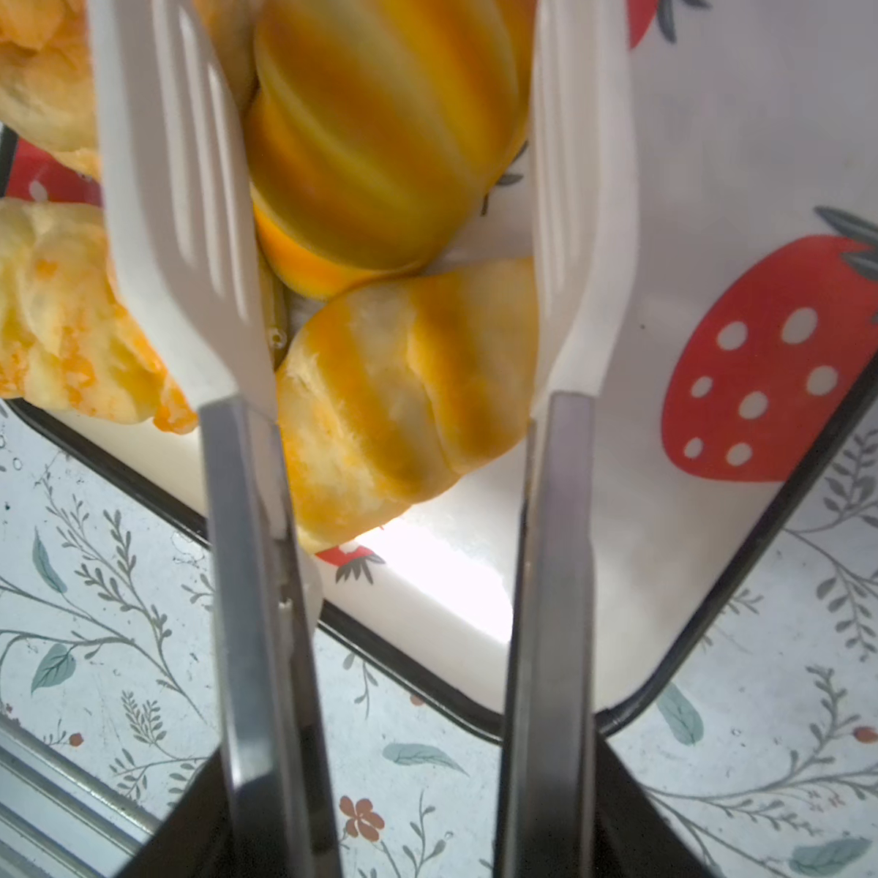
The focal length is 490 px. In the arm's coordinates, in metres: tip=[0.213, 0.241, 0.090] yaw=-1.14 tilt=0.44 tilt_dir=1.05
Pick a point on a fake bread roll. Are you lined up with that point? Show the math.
Fake bread roll: pixel (407, 367)
Spot straight below the gripper: (467, 564)
Error right in the picture: about -0.010 m
Error up in the picture: about 0.062 m
Picture right, in the arm's axes = (cos(yaw), sin(yaw)) = (cos(-1.14), sin(-1.14)) = (0.418, -0.909)
Picture up, in the arm's axes = (-sin(yaw), cos(yaw)) = (0.909, 0.418)
Move = error right * picture right + error up * picture up = -0.010 * (0.418, -0.909) + 0.062 * (0.909, 0.418) = (0.052, 0.035) m
New position = tip + move = (0.213, 0.241) + (0.052, 0.035) = (0.265, 0.276) m
Length of the move = sqrt(0.052^2 + 0.035^2) = 0.063 m
Lined up (within 0.02 m)? 0.063 >= 0.02, so no
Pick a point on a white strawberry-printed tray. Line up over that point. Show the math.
White strawberry-printed tray: pixel (832, 123)
Spot straight below the gripper: (467, 564)
Error right in the picture: about 0.093 m
Error up in the picture: about 0.119 m
Picture right, in the arm's axes = (cos(yaw), sin(yaw)) = (cos(-1.14), sin(-1.14)) = (0.418, -0.909)
Picture up, in the arm's axes = (-sin(yaw), cos(yaw)) = (0.909, 0.418)
Move = error right * picture right + error up * picture up = 0.093 * (0.418, -0.909) + 0.119 * (0.909, 0.418) = (0.147, -0.035) m
New position = tip + move = (0.213, 0.241) + (0.147, -0.035) = (0.360, 0.206) m
Length of the move = sqrt(0.147^2 + (-0.035)^2) = 0.151 m
Already lined up (within 0.02 m)? 0.151 >= 0.02, so no
